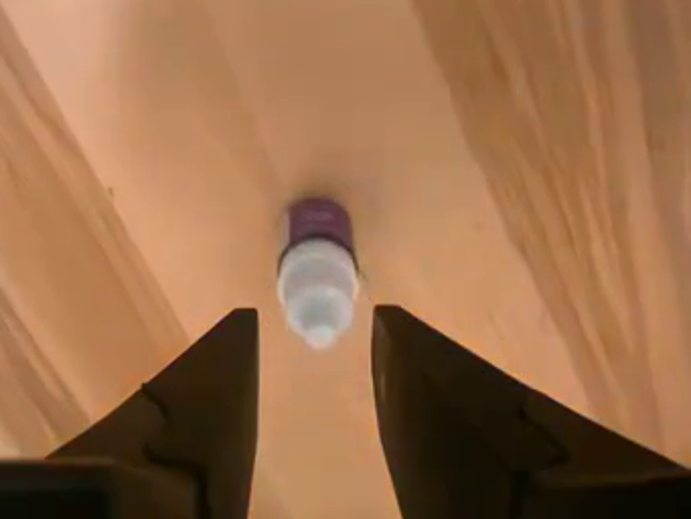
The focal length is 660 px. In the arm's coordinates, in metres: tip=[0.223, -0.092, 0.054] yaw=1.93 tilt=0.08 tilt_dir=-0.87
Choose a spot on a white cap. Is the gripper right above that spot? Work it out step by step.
White cap: pixel (317, 270)
Going straight down, the gripper lands at: (320, 253)
Gap right in the picture ≈ 0.000 m
Gap up in the picture ≈ -0.002 m
Picture right, in the arm's axes = (cos(yaw), sin(yaw)) = (cos(1.93), sin(1.93)) = (-0.352, 0.936)
Picture up, in the arm's axes = (-sin(yaw), cos(yaw)) = (-0.936, -0.352)
Move = gap right × picture right + gap up × picture up = 0.000 × (-0.352, 0.936) + (-0.002) × (-0.936, -0.352) = (0.002, 0.001) m
New position = tip + move = (0.223, -0.092) + (0.002, 0.001) = (0.225, -0.091) m
Length of the move = √(0.002² + 0.001²) = 0.002 m
Lined up (within 0.02 m)? 0.002 < 0.02, so yes
